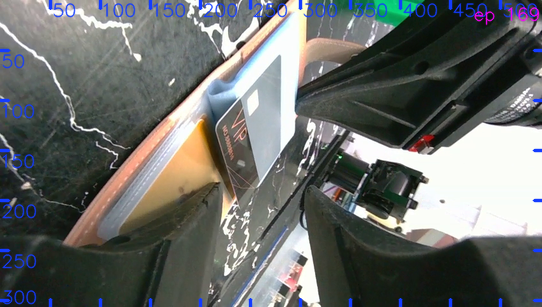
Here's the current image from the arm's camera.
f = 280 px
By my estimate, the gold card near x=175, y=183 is 11.7 centimeters from the camera.
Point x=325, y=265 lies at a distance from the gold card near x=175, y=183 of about 6.8 centimeters.
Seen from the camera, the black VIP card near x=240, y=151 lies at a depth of 14.5 centimeters.
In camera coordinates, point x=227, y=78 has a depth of 12.5 centimeters.
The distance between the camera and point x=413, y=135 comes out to 18.5 centimeters.
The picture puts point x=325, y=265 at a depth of 10.0 centimeters.
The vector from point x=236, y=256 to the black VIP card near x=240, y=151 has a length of 17.0 centimeters.
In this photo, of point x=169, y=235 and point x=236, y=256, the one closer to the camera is point x=169, y=235.
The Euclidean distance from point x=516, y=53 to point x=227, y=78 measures 14.1 centimeters.
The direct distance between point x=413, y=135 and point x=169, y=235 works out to 16.9 centimeters.
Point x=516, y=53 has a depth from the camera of 13.3 centimeters.
